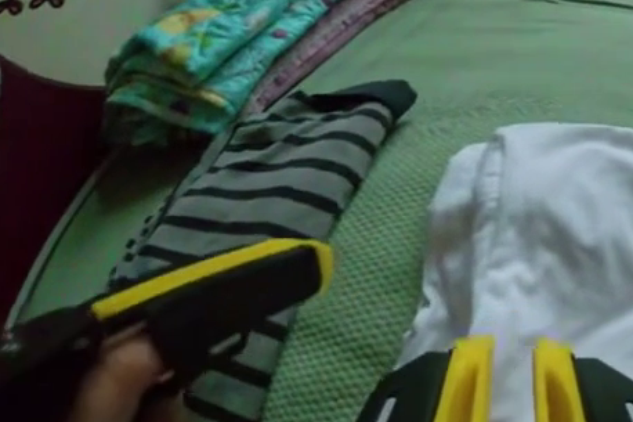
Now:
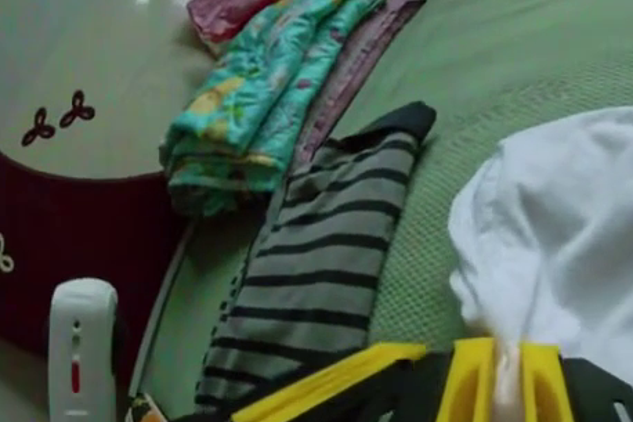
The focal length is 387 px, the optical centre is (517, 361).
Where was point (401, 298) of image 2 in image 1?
[347, 270]
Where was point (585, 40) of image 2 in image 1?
[579, 71]
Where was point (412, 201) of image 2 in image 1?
[375, 175]
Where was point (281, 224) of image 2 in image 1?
[220, 166]
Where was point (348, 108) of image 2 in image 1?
[313, 74]
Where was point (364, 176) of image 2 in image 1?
[329, 136]
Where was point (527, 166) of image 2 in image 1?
[526, 162]
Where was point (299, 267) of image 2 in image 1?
[233, 215]
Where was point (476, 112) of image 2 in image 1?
[457, 108]
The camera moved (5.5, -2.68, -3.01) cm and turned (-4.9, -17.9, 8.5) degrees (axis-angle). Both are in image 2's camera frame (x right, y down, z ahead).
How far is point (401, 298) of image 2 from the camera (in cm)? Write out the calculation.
Match in image 1: (347, 270)
Lens distortion: too large to triangulate
Depth ≈ 34.8 cm
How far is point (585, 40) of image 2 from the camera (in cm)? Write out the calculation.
Match in image 1: (579, 71)
Lens distortion: too large to triangulate
Depth ≈ 36.0 cm
